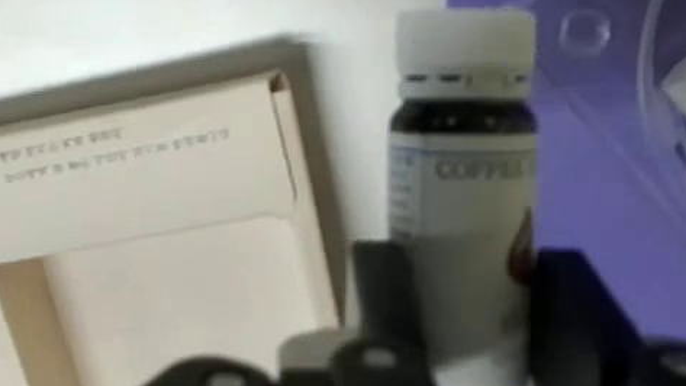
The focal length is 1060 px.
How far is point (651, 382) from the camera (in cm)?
12.4
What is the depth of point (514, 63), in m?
0.17
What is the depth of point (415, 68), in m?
0.17
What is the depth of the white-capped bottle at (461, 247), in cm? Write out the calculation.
Physical size ≈ 2.0 cm
Edge pixels: (405, 246), (530, 249)
Size in pixels = √((530 − 405)² + (249 − 246)²) = 125 px
Distance from the camera = focal length × physical size ÷ size in pixels = 1060 × 2.0 ÷ 125 = 17.0 cm
